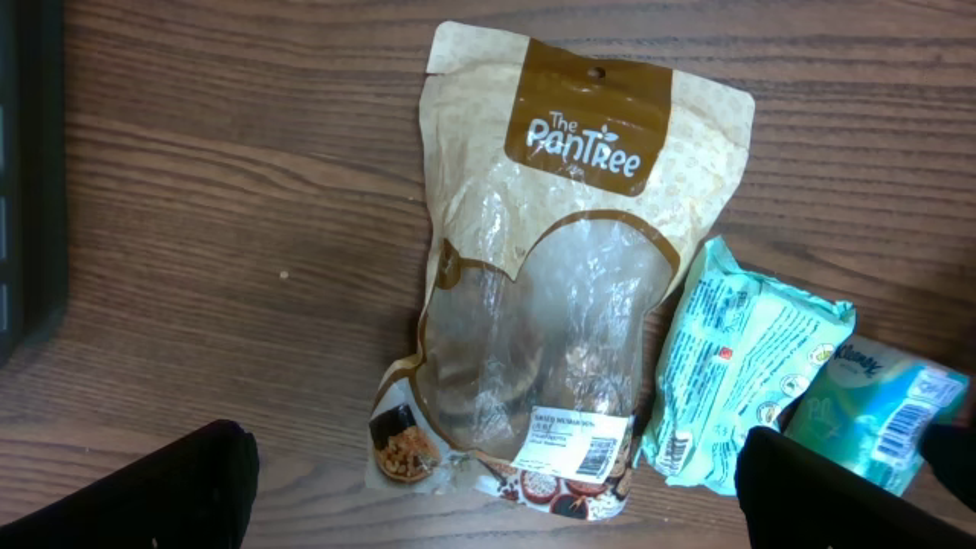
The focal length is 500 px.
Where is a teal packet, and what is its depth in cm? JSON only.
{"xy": [757, 333], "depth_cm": 22.5}
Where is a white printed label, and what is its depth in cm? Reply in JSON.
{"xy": [571, 447], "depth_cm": 23.0}
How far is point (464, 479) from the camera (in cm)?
24.0
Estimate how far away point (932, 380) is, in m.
0.208
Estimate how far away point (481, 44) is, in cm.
22.9
